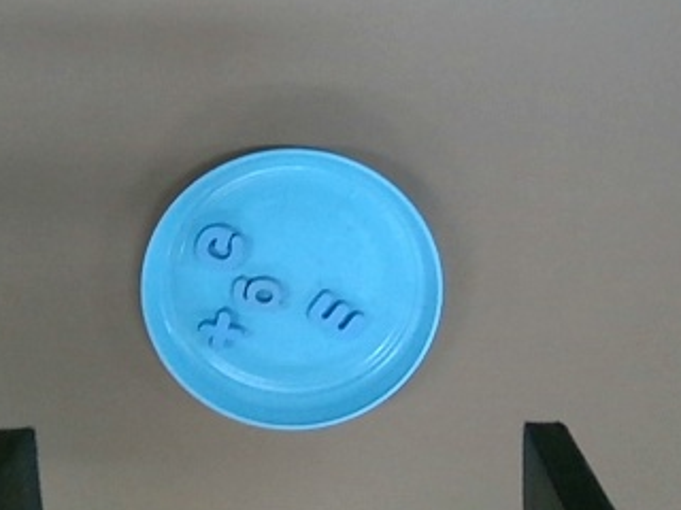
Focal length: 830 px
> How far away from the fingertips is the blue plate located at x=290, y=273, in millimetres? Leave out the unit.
398
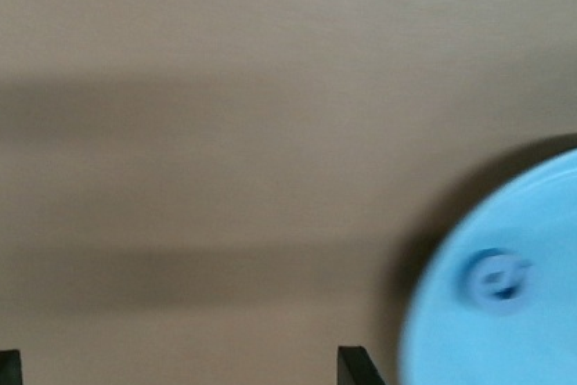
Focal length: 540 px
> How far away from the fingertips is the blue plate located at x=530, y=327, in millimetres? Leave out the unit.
196
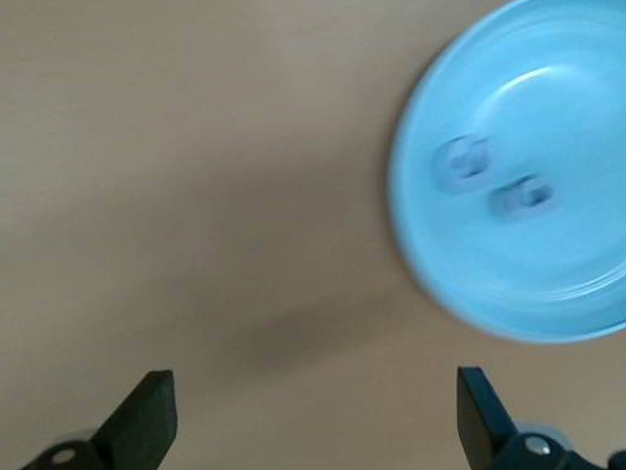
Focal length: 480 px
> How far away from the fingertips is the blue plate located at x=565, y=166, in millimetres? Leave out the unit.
198
